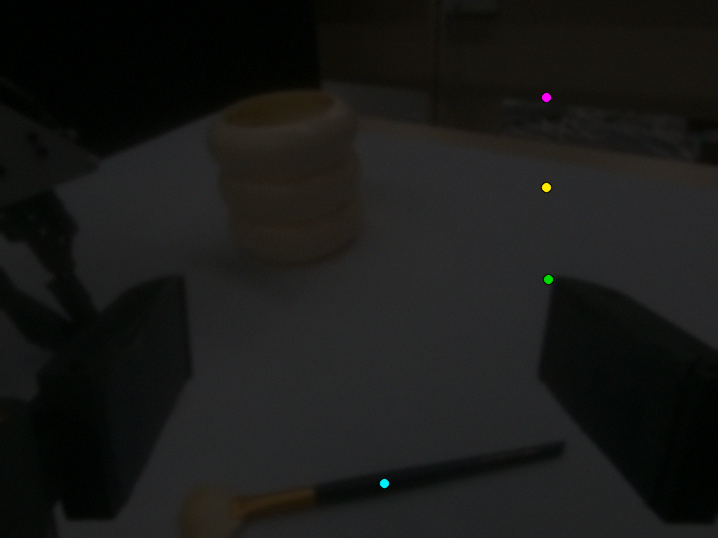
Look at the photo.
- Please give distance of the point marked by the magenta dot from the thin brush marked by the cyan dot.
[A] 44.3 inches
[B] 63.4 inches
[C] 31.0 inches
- B
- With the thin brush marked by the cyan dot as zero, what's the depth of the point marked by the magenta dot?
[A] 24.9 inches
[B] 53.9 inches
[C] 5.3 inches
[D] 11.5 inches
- B
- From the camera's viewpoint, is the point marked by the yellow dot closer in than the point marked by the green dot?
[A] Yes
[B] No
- B
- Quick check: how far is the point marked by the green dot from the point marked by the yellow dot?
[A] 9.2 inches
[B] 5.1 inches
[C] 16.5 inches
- B
